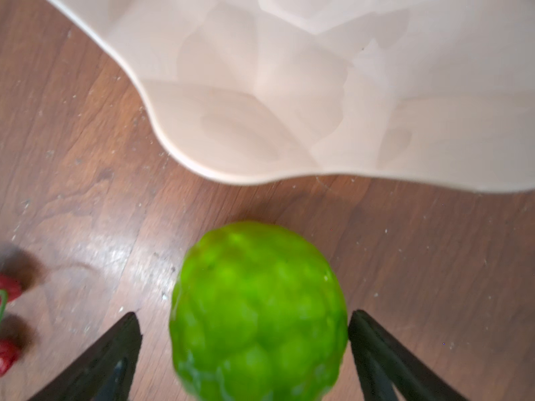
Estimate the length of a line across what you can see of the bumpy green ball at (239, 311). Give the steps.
Actual size ≈ 6.7 cm
Edges: (171, 311), (346, 311)
Apparent size = 346 - 171 = 175 px
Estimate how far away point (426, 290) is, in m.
0.134
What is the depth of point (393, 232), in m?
0.133
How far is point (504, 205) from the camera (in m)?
0.131
